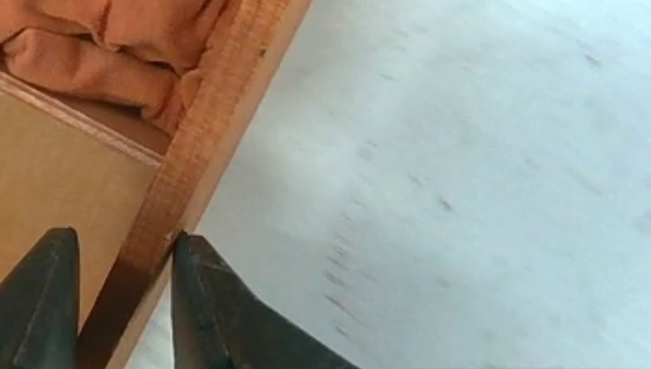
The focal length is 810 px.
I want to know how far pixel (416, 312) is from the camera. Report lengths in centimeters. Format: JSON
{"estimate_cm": 17.9}

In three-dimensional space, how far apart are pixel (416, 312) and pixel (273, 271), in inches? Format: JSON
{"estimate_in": 1.2}

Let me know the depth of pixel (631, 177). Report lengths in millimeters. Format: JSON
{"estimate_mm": 172}

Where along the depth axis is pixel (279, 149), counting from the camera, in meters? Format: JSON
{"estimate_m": 0.173}

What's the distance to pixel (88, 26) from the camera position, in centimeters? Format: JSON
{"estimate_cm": 12.7}

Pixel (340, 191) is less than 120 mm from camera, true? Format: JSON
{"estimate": false}

